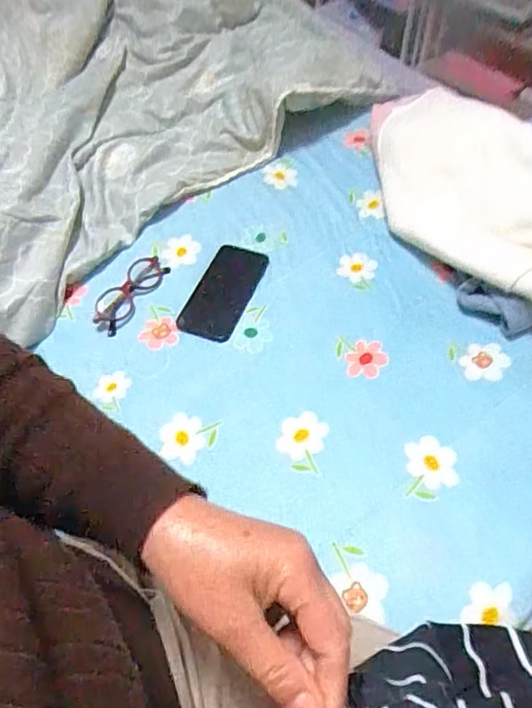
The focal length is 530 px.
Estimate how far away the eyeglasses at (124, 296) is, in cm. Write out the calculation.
Edge pixels: (159, 259), (96, 327)
True size across the view ≈ 13.1 cm
Size in pixels = sqrt((159 - 96)^2 + (327 - 259)^2) = 93 px
Depth = focal length * true size / size in pixels = 530 * 13.1 / 93 = 74.7 cm
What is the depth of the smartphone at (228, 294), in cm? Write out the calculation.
Edge pixels: (246, 249), (198, 337)
True size across the view ≈ 14.2 cm
Size in pixels = sqrt((246 - 198)^2 + (337 - 249)^2) = 100 px
Depth = focal length * true size / size in pixels = 530 * 14.2 / 100 = 75.3 cm
